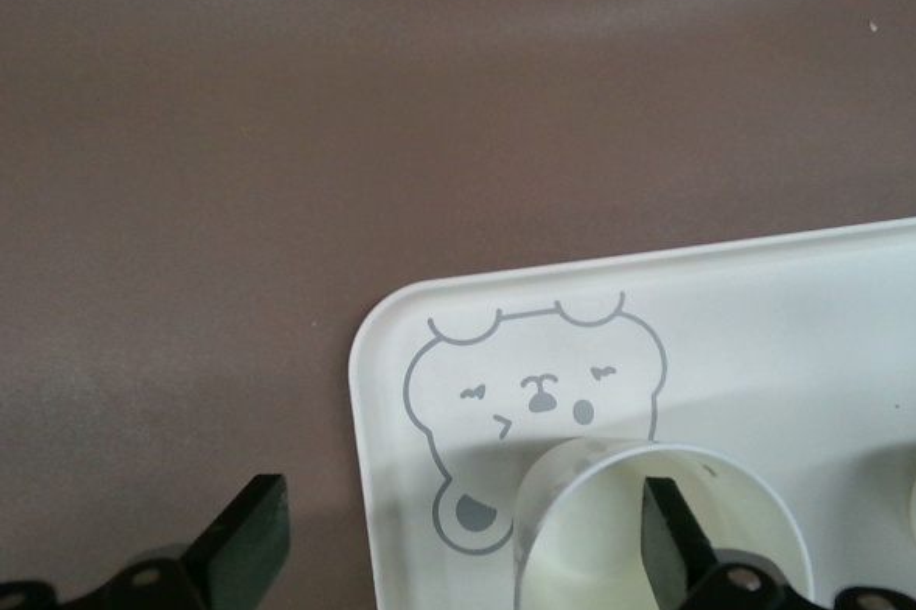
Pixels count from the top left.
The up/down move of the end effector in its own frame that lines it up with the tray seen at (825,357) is 1.0 in up.
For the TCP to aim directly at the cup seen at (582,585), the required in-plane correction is 1.6 in right and 2.3 in down.
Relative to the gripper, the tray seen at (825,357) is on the right.
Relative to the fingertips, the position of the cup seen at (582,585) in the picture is lower.
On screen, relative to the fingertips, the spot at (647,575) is lower.
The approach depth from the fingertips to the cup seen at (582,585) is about 2.2 in.
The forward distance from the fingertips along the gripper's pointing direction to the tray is 3.3 in.
